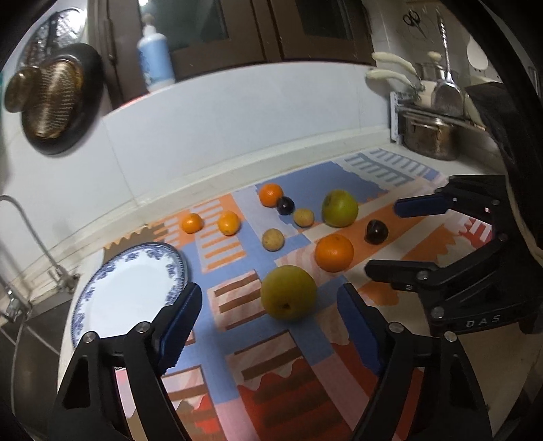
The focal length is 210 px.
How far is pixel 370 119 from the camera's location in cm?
48.3

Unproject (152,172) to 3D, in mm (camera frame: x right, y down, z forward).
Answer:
(-228, -112, 351)

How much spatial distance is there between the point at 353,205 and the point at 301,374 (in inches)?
7.84

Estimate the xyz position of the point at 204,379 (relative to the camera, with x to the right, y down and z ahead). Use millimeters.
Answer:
(-56, 128, 140)

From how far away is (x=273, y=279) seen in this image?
167 millimetres

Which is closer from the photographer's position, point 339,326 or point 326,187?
point 339,326

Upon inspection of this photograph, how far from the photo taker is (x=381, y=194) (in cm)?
31.0

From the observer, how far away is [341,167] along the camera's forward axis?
41.9 cm

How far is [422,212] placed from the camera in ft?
0.49

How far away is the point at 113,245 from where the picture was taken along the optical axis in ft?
1.10

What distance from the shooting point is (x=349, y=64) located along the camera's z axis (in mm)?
374

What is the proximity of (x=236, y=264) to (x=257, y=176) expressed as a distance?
24.2cm

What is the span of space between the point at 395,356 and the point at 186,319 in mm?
92

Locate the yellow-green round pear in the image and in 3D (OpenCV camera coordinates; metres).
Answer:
(288, 292), at (0.015, 0.048, 0.157)

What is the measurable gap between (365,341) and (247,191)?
0.35 metres

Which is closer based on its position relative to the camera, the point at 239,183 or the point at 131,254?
the point at 131,254

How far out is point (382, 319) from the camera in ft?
0.25

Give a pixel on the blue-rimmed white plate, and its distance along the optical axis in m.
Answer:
(101, 291), 0.237 m

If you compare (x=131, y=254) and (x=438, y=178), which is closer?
(x=131, y=254)
